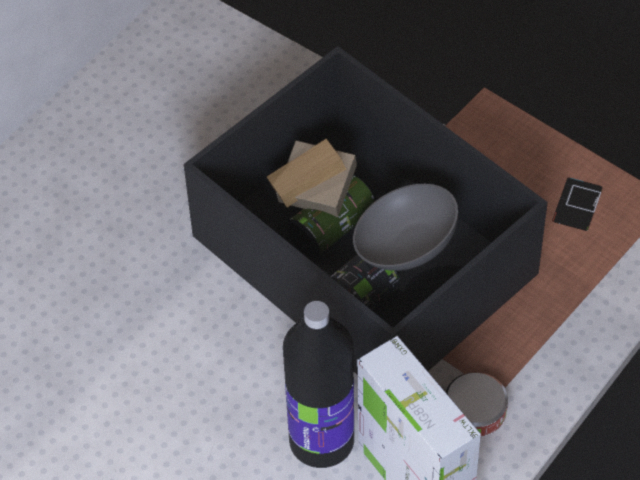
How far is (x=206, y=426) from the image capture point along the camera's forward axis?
8.501ft

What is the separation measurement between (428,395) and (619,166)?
136.9 cm

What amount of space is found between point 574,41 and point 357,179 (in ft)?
3.888

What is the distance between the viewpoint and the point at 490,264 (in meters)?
2.569

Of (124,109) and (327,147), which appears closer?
(327,147)

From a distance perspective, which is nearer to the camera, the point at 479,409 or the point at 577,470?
the point at 479,409

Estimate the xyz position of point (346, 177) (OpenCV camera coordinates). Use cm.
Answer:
(3.7, -8.8, 270.5)

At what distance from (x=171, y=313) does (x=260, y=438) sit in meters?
0.240

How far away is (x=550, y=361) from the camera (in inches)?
103.93

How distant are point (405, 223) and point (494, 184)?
0.451 feet

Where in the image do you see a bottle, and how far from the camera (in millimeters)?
(319,388), 2385 millimeters

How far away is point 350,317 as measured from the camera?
253.2cm

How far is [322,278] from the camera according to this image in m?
2.523

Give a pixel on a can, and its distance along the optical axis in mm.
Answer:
[480,400], 2565 mm

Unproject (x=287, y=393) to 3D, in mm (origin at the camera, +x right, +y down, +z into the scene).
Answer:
(-41, 196, 2447)

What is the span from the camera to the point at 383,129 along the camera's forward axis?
2789mm

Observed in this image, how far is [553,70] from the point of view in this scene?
3.753 m

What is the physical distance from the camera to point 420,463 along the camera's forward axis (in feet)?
7.794

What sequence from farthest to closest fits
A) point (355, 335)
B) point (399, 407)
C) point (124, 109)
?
point (124, 109) → point (355, 335) → point (399, 407)
